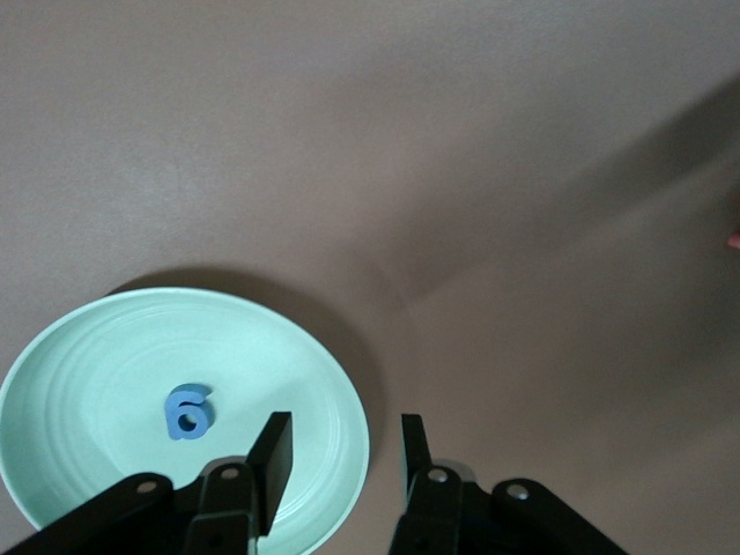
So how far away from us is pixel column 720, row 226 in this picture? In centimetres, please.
26.4 cm
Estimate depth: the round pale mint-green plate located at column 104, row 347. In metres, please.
0.245 m
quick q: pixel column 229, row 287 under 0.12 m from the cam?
no
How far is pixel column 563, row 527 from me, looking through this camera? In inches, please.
3.8 in
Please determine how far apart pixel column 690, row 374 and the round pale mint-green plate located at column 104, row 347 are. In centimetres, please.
36.3 cm
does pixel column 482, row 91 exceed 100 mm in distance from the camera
yes
